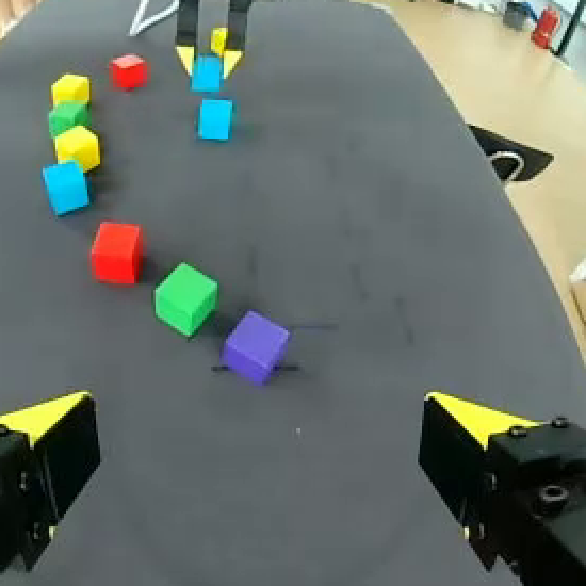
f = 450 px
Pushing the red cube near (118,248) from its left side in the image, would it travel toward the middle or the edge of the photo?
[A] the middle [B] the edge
A
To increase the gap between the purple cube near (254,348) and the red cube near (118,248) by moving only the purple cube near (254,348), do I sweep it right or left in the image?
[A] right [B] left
A
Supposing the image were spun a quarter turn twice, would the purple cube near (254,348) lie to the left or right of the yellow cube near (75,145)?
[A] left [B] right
A
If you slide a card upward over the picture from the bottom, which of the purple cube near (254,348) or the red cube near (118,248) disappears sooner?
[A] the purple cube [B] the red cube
A
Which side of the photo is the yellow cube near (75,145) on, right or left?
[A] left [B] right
A
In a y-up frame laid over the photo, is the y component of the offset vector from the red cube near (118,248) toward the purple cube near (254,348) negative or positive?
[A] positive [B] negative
B
